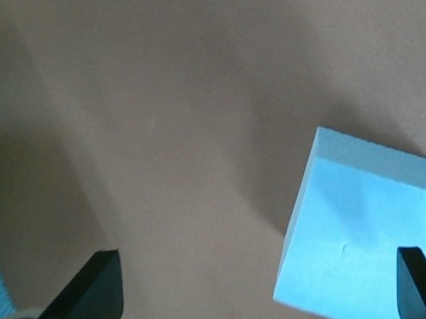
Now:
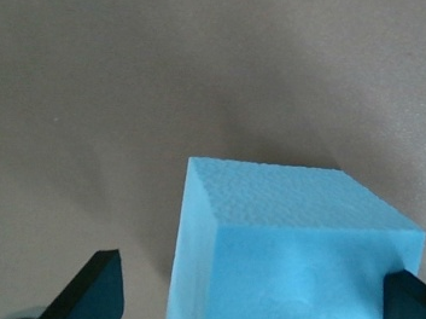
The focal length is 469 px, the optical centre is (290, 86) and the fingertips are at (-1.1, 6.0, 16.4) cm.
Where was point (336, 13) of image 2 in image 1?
out of view
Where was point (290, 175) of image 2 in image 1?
[386, 152]
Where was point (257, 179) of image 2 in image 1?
[359, 147]
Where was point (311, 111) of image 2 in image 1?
[415, 110]
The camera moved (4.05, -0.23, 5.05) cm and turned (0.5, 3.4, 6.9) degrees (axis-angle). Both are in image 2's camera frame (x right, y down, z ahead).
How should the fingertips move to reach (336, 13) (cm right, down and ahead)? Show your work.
Same point in image 1: out of view, so can't triangulate
Estimated depth ≈ 17.8 cm
Right of the camera = (x − centre x) × depth / focal length = (336 − 290) × 17.8 / 469 = 1.7 cm
Down from the camera = (y − centre y) × depth / focal length = (13 − 86) × 17.8 / 469 = -2.8 cm
From the fingertips = (right, down, depth) − fingertips = (1.7, -2.8, 17.8) − (-1.1, 6.0, 16.4) = (2.8, -8.8, 1.4) cm
Between the fingers? no
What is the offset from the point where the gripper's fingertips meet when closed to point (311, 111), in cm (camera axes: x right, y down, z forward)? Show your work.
Same point in image 1: (415, 110)
Lens distortion: small
Without the rotation = (415, 110) rotated by (-0.5, -3.4, -6.9) degrees = (388, 100)
Parallax in x = 388 − 311 = 77 px
Pixels from centre = 388 − 290 = 98 px
Depth = (focal length × move right − pixels from centre × move ahead) / parallax = (469 × 4.05 − 98 × 5.05) / 77 = (1899.45 − 494.9) / 77 = 1404.55 / 77 = 18.2 cm
Right of the camera = (x − centre x) × depth / focal length = (311 − 290) × 18.2 / 469 = 0.8 cm
Down from the camera = (y − centre y) × depth / focal length = (111 − 86) × 18.2 / 469 = 1.0 cm
From the fingertips = (right, down, depth) − fingertips = (0.8, 1.0, 18.2) − (-1.1, 6.0, 16.4) = (1.9, -5.0, 1.8) cm
Between the fingers? no
